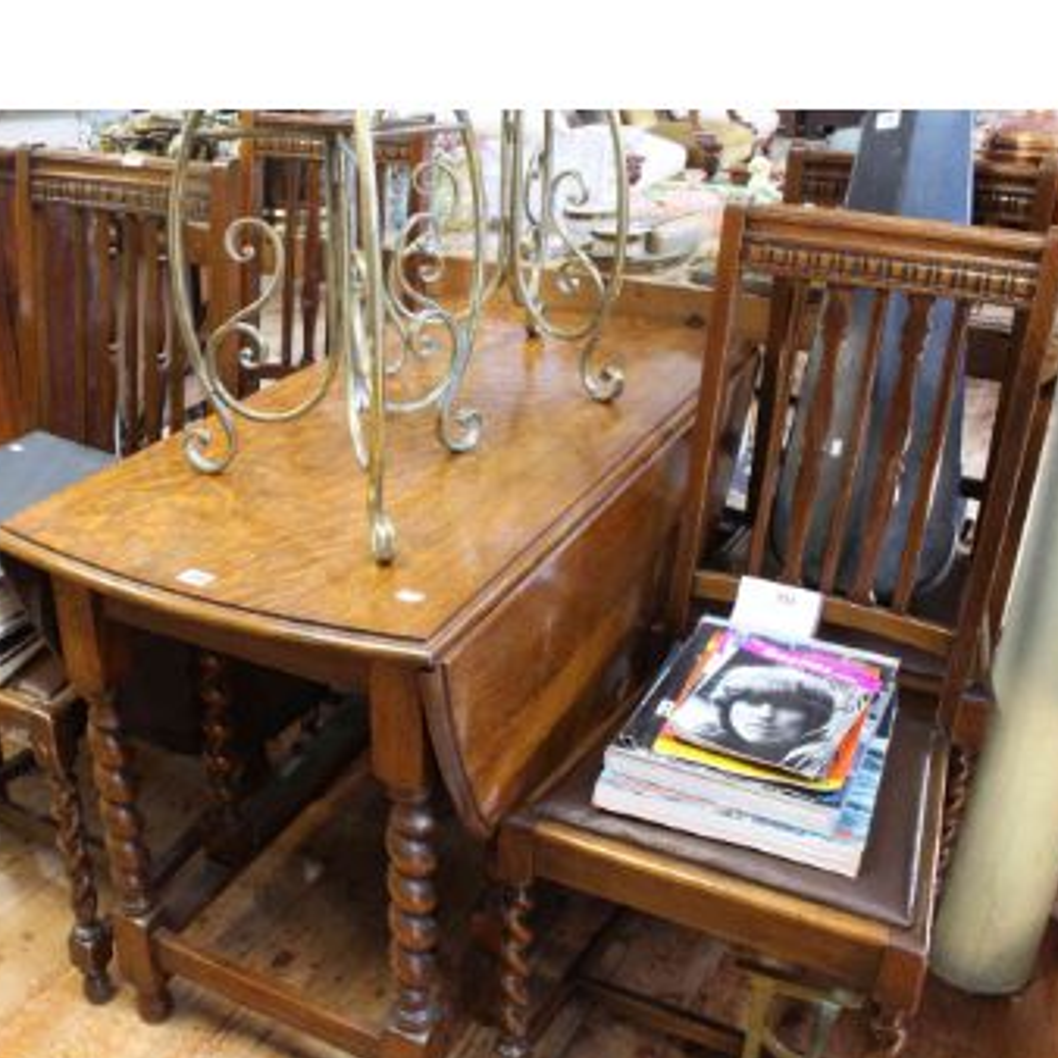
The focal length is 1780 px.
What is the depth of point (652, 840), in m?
1.874
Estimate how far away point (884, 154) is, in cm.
218.8
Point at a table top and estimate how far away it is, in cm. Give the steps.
Position in the image: (320, 502)
Edges: (1, 546), (690, 408)
Size in pixels = sqrt((690 - 1)^2 + (546 - 408)^2) = 703 px
True size: about 76.5 cm
Distance from the camera = focal length * true size / size in pixels = 1780 * 76.5 / 703 = 193.7 cm
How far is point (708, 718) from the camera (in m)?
1.900
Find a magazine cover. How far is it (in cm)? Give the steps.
Position in the image: (777, 705)
Edges: (671, 712), (881, 690)
Size in pixels = sqrt((881 - 671)^2 + (712 - 690)^2) = 211 px
True size: about 22.8 cm
Distance from the camera = focal length * true size / size in pixels = 1780 * 22.8 / 211 = 192.3 cm
